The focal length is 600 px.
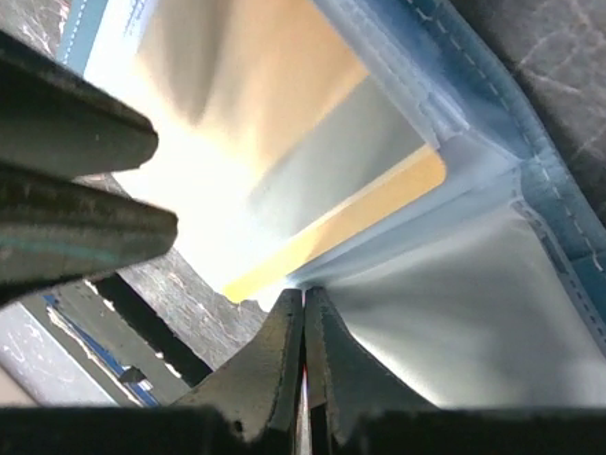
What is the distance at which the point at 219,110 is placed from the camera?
0.412 feet

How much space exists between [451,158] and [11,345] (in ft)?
1.554

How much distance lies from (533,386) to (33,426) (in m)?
0.104

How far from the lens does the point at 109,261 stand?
0.103 metres

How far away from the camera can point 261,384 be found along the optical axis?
8.5 cm

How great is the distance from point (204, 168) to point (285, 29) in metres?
0.049

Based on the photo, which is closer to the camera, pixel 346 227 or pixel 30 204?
pixel 30 204

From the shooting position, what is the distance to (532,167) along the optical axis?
91 mm

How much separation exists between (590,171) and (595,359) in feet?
0.117

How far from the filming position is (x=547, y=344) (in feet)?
0.351

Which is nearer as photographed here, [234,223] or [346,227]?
[346,227]

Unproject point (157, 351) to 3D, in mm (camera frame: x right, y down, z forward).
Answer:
(-65, 56, 267)

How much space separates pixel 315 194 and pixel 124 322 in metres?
0.178

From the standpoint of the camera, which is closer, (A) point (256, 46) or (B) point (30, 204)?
(B) point (30, 204)

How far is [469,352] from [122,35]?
103 millimetres

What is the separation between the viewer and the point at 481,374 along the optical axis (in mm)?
123

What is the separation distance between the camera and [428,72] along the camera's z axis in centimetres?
8.9

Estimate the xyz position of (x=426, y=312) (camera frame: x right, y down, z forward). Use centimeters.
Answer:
(2.6, 1.8, 12.4)

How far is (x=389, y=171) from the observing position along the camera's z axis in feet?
0.339

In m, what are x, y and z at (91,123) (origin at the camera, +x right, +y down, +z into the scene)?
(-0.036, -0.018, 0.100)

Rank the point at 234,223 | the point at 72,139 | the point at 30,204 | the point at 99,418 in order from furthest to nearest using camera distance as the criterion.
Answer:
the point at 234,223, the point at 72,139, the point at 30,204, the point at 99,418

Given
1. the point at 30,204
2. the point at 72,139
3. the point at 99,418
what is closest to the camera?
the point at 99,418

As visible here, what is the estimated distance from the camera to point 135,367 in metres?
0.299
